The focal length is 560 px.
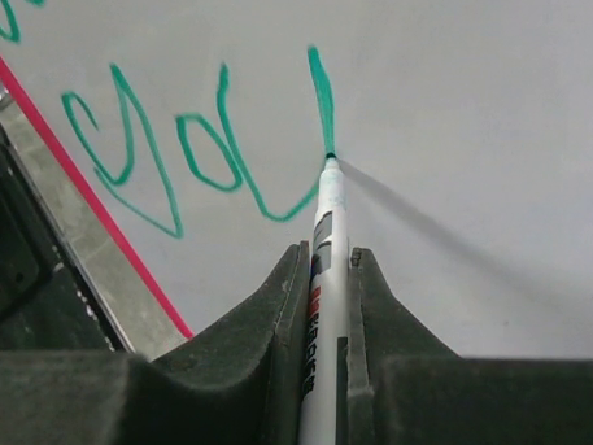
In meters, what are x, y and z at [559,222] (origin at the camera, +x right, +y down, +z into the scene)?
(0.089, 0.000, 0.181)

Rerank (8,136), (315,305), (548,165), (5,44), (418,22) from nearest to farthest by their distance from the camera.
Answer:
(315,305) < (418,22) < (548,165) < (5,44) < (8,136)

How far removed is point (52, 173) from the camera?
0.404 meters

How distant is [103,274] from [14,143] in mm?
130

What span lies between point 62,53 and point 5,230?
245 mm

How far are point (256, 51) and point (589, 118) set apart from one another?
9.8 cm

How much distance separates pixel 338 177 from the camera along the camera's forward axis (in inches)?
7.07

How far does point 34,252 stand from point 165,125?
0.756 feet

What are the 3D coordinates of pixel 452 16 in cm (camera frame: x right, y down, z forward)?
(4.1, -5.4, 14.1)

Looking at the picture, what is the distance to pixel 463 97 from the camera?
6.17 inches

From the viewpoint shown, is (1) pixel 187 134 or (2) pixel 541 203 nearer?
(2) pixel 541 203

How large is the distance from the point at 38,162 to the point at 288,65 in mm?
304

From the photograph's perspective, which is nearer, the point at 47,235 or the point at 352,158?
the point at 352,158

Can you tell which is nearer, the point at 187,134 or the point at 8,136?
the point at 187,134

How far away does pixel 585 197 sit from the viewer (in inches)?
6.74

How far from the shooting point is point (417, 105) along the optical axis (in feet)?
0.532

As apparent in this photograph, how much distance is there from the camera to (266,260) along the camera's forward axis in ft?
0.779

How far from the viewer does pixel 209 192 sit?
21.6 centimetres

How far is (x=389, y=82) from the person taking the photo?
0.159m

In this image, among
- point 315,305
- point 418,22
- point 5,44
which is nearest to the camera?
point 315,305

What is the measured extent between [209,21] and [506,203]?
109 millimetres

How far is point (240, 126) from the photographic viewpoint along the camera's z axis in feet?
0.612

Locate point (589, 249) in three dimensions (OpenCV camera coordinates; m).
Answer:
(0.102, 0.010, 0.187)
